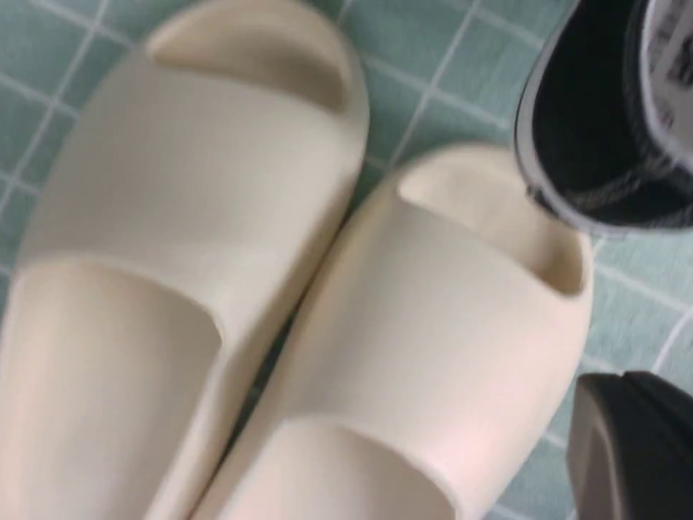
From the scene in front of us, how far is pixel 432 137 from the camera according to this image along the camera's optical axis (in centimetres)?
27.4

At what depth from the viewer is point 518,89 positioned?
0.270 metres

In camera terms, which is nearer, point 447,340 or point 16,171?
point 447,340

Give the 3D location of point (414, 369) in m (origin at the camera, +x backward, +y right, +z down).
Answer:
(-0.211, 0.022, 0.035)

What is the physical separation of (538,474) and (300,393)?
136 mm

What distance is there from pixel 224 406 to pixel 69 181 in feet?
0.314

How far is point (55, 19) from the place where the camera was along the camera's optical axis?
11.24 inches

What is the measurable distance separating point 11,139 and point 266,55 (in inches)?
4.71

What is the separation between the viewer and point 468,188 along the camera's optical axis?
0.262 m

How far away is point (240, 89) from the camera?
23.0 centimetres

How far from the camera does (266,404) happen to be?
0.233 m

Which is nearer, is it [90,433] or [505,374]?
[505,374]

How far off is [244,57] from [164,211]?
0.083m

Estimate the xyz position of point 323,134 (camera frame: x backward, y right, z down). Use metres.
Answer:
(-0.237, -0.008, -0.045)

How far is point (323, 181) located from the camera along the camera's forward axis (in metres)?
0.237

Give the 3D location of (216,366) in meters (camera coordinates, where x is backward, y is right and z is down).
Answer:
(-0.220, -0.044, 0.036)

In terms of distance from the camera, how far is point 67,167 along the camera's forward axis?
0.228 meters

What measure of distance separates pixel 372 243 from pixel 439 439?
0.071 m

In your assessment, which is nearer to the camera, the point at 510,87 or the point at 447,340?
the point at 447,340

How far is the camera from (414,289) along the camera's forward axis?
0.221m
